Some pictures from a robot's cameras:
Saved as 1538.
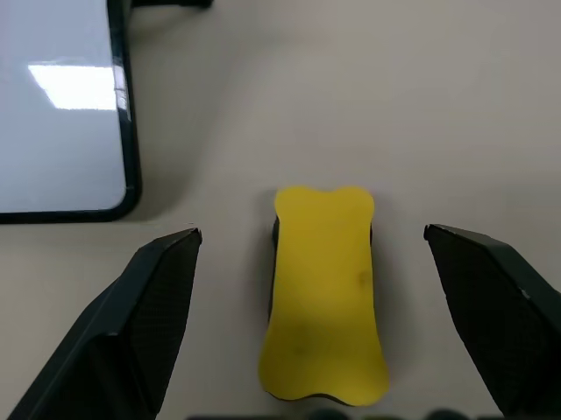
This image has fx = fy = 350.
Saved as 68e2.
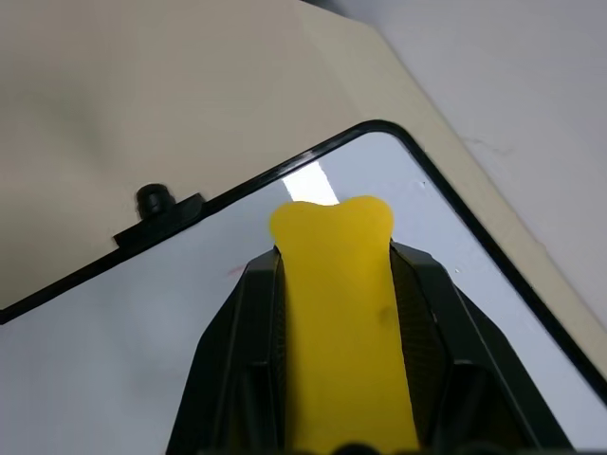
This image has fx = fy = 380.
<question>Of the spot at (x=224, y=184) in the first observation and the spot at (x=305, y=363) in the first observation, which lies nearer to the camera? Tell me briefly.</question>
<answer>Closer: the spot at (x=305, y=363) in the first observation</answer>
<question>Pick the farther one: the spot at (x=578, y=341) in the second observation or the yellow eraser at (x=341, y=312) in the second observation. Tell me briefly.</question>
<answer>The farther one is the spot at (x=578, y=341) in the second observation.</answer>
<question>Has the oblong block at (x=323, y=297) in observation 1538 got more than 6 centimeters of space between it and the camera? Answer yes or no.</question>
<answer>Yes.</answer>
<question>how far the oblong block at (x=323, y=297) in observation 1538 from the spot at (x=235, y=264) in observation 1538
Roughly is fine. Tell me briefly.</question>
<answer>My estimate is 4 centimeters.</answer>
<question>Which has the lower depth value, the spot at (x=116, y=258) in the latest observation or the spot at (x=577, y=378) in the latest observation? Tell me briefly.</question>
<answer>The spot at (x=577, y=378) in the latest observation.</answer>
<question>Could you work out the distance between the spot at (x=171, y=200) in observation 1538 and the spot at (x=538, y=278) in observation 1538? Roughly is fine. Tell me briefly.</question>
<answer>Roughly 12 centimeters in a straight line.</answer>
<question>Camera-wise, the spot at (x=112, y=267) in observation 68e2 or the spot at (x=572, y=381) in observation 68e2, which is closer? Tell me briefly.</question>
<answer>The spot at (x=572, y=381) in observation 68e2 sits closer.</answer>
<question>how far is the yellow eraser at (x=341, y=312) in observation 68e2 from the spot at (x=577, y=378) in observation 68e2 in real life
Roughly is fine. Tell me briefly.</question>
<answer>That's roughly 7 centimeters.</answer>
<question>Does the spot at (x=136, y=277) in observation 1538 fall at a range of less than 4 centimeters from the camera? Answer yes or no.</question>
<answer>No.</answer>
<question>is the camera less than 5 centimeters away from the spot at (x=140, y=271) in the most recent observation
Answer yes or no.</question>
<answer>No.</answer>
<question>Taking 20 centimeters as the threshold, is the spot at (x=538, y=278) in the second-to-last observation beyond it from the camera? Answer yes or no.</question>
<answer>No.</answer>
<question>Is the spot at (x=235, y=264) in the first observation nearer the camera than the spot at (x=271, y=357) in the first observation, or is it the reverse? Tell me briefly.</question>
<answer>Going with the spot at (x=271, y=357) in the first observation.</answer>
